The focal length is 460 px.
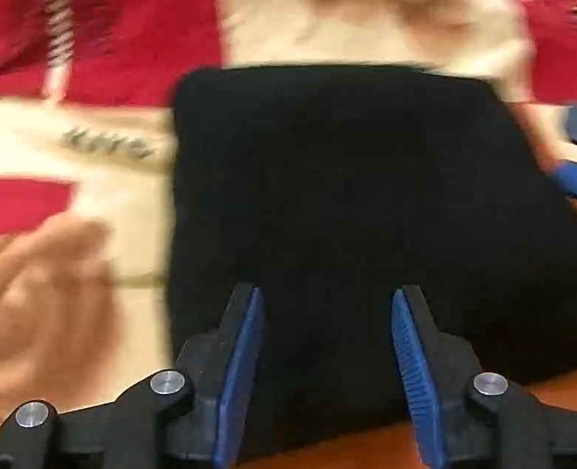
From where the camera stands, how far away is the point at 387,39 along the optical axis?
1.045 ft

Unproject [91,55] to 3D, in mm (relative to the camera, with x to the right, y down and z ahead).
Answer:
(-147, -127, 295)

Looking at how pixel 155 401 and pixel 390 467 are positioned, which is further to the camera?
pixel 390 467

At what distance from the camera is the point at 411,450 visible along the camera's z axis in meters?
0.178

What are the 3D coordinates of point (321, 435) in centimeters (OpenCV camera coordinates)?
(1.2, 8.1, 17.2)

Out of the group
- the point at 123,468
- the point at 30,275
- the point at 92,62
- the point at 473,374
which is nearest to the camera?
the point at 123,468

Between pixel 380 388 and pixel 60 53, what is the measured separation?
1.016 ft

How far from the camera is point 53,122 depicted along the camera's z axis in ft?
0.857

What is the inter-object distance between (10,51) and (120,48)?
9.3cm

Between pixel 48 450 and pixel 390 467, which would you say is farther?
pixel 390 467

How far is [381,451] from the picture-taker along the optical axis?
0.178 m

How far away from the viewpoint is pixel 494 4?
32.6cm

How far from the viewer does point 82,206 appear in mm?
231

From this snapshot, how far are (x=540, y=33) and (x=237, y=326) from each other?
0.385 m

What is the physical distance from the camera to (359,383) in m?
0.175

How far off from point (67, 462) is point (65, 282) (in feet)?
0.495

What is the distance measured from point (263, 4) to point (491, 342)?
27.0 centimetres

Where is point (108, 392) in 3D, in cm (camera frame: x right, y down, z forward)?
(-7.8, 6.9, 17.9)

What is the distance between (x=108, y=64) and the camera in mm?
294

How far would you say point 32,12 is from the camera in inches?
11.07

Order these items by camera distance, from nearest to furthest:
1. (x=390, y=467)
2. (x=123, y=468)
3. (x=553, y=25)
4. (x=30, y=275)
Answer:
(x=123, y=468) < (x=390, y=467) < (x=30, y=275) < (x=553, y=25)

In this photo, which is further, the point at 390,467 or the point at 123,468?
the point at 390,467

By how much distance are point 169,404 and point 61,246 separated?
171 mm
